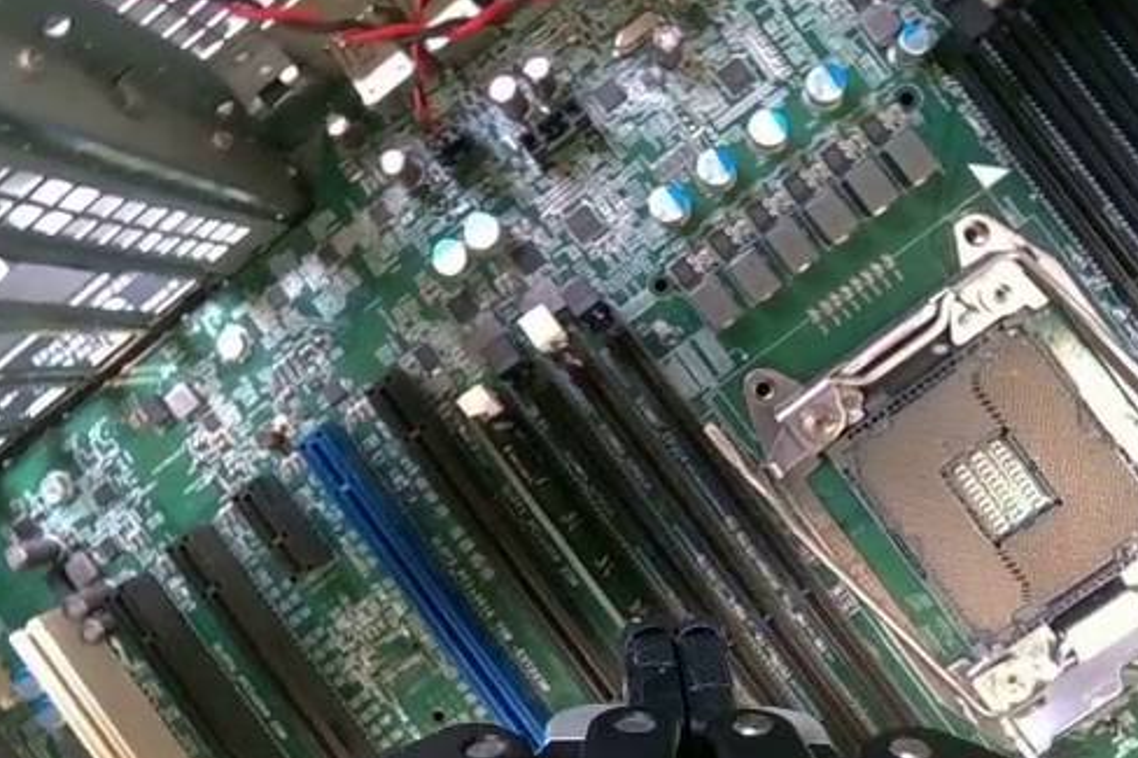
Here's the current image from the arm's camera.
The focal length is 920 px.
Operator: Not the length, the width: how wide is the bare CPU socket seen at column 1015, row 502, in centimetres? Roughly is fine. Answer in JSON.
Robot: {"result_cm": 5}
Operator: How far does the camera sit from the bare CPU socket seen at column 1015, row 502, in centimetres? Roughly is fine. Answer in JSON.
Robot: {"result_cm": 20}
